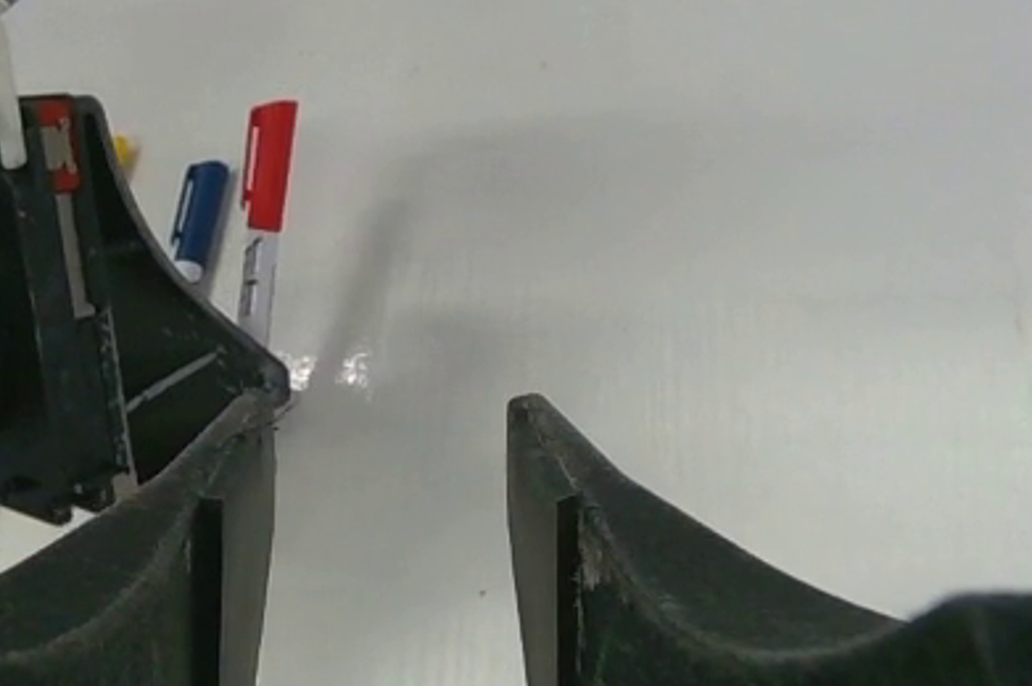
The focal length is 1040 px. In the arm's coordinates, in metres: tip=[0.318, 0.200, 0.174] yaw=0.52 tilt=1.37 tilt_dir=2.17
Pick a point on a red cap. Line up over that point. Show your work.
Red cap: at (270, 130)
Spot straight below the gripper: (608, 608)
Error right in the picture ≈ -0.099 m
Error up in the picture ≈ 0.170 m
Picture right, in the arm's axes = (cos(yaw), sin(yaw)) = (cos(0.52), sin(0.52)) = (0.868, 0.497)
Picture up, in the arm's axes = (-sin(yaw), cos(yaw)) = (-0.497, 0.868)
Move = error right * picture right + error up * picture up = -0.099 * (0.868, 0.497) + 0.170 * (-0.497, 0.868) = (-0.170, 0.098) m
Goal = tip + move = (0.318, 0.200) + (-0.170, 0.098) = (0.148, 0.298) m
Distance to move = sqrt((-0.170)^2 + 0.098^2) = 0.196 m
Lined up before moving (within 0.02 m)? 0.196 >= 0.02, so no
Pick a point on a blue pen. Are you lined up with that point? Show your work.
Blue pen: at (207, 178)
Spot straight below the gripper: (608, 608)
Error right in the picture ≈ -0.127 m
Error up in the picture ≈ 0.160 m
Picture right, in the arm's axes = (cos(yaw), sin(yaw)) = (cos(0.52), sin(0.52)) = (0.868, 0.497)
Picture up, in the arm's axes = (-sin(yaw), cos(yaw)) = (-0.497, 0.868)
Move = error right * picture right + error up * picture up = -0.127 * (0.868, 0.497) + 0.160 * (-0.497, 0.868) = (-0.190, 0.076) m
Goal = tip + move = (0.318, 0.200) + (-0.190, 0.076) = (0.128, 0.276) m
Distance to move = sqrt((-0.190)^2 + 0.076^2) = 0.205 m
Lined up (within 0.02 m)? 0.205 >= 0.02, so no
